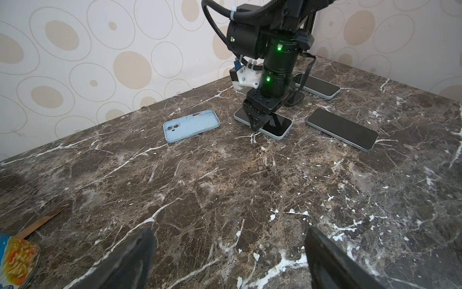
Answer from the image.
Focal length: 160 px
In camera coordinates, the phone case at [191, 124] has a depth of 456 mm.
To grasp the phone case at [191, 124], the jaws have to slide left.
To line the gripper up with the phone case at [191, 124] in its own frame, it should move 100 mm to the left and 71 mm down.
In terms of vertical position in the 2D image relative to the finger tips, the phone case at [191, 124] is further up.
